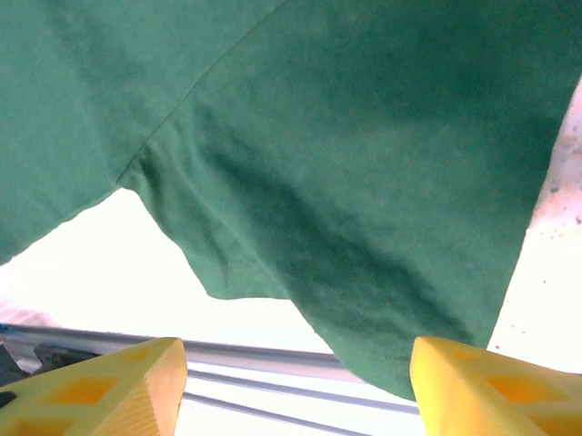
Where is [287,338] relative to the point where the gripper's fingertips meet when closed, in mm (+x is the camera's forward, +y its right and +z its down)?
(112, -4, 33)

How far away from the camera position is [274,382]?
0.23 metres

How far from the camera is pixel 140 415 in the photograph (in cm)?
6.8

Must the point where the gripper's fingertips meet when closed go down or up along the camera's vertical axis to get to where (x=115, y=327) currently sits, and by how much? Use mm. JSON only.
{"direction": "down", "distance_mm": 68}

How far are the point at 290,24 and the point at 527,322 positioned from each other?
0.14 meters

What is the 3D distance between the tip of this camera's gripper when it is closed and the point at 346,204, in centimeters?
7.1

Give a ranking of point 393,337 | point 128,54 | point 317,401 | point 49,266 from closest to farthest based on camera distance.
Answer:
point 393,337 → point 128,54 → point 317,401 → point 49,266

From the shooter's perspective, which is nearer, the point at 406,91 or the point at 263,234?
the point at 406,91

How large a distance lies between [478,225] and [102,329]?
36.9cm

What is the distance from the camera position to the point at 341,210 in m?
0.15

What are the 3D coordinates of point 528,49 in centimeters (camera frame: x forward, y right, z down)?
(9.3, 6.2, -4.5)

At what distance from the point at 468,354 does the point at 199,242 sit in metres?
0.16

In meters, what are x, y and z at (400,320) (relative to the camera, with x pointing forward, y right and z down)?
(0.148, 0.045, 0.041)

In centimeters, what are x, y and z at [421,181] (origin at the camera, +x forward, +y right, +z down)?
(12.8, 4.6, -1.5)

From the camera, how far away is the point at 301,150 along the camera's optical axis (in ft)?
0.49

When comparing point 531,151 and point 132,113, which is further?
point 132,113

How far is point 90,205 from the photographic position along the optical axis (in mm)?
261

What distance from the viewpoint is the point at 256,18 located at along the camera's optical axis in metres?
0.14

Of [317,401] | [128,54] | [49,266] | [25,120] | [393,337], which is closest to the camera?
[393,337]

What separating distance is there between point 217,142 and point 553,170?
129 mm

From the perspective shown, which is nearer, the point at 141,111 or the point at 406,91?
the point at 406,91

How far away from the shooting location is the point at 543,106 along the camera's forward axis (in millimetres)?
99

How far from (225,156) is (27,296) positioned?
441mm

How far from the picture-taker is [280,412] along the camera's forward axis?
24.0 centimetres

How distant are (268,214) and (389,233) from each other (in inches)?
2.12

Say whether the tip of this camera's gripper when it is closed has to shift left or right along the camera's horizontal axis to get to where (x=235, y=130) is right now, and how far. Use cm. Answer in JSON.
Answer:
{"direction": "left", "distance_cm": 2.7}

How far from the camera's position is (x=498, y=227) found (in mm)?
121
